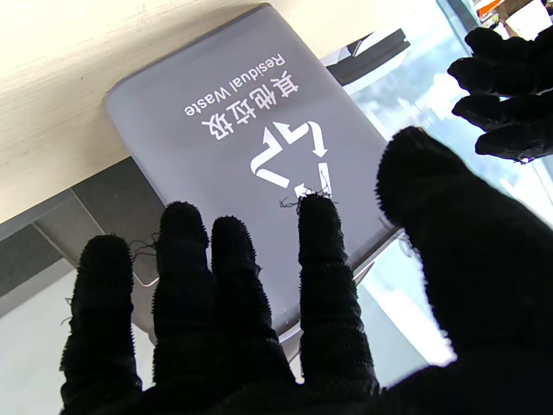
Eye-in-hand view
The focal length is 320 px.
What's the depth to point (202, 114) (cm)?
26.4 centimeters

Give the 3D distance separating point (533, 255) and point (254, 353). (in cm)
9.0 centimeters

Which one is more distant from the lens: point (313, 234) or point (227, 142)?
point (227, 142)

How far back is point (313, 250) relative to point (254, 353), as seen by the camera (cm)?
2.2 centimeters

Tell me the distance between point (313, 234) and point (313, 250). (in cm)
0.7 centimeters

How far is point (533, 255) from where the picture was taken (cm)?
5.3 centimeters

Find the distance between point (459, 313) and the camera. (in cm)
5.6 centimeters

